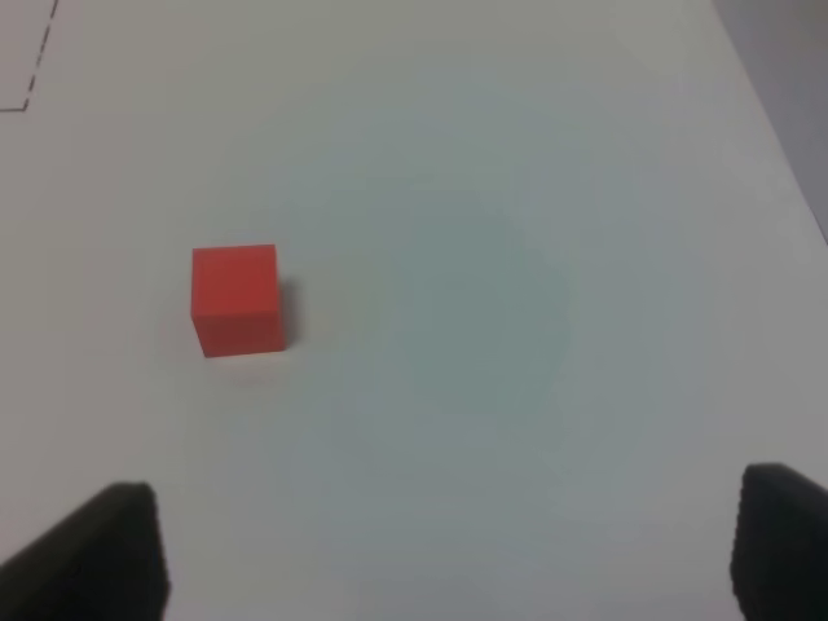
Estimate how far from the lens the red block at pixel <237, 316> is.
I'd say 37.3 centimetres.
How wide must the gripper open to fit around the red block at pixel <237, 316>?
Just about 4.0 centimetres.
